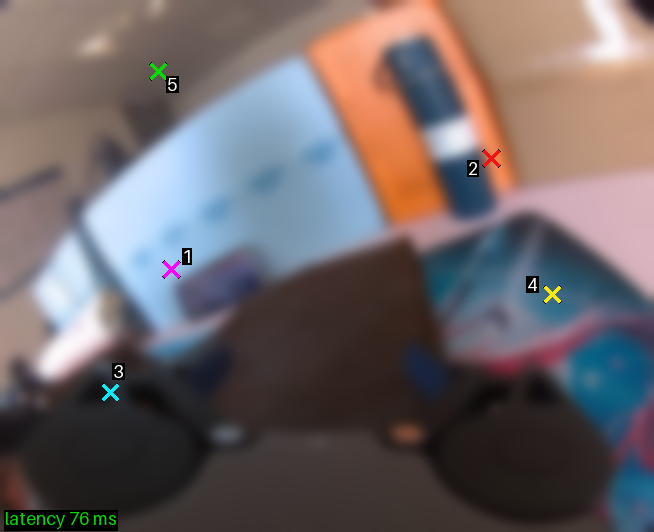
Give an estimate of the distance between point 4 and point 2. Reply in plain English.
The estimated distance from point 2 to point 4 is 0.251 meters.
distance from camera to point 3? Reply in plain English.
Point 3 is at a depth of 0.066 meters.
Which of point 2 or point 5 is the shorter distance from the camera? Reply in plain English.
Measured from the camera, the closer of point 2 and point 5 is point 2.
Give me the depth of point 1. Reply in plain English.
Point 1 is at a depth of 0.477 meters.
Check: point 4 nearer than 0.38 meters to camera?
yes
